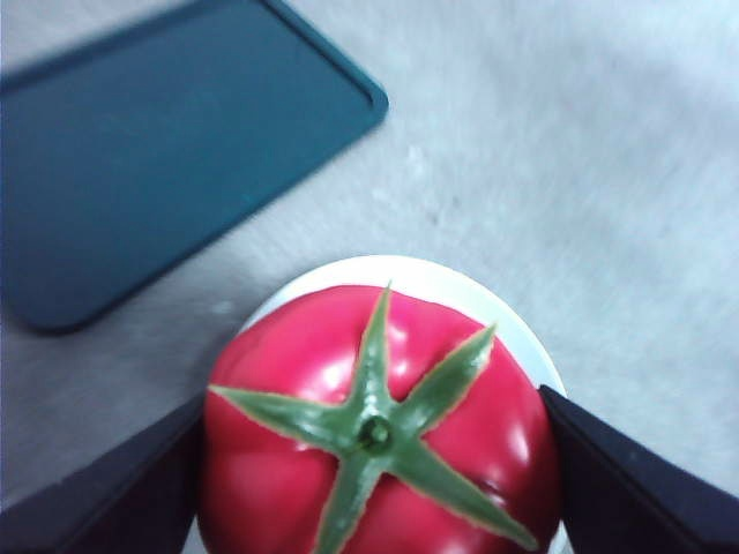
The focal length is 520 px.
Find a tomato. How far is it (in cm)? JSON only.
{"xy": [268, 481], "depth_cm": 10.0}
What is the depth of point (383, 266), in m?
0.304
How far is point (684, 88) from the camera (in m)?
0.488
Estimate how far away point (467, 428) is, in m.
0.107
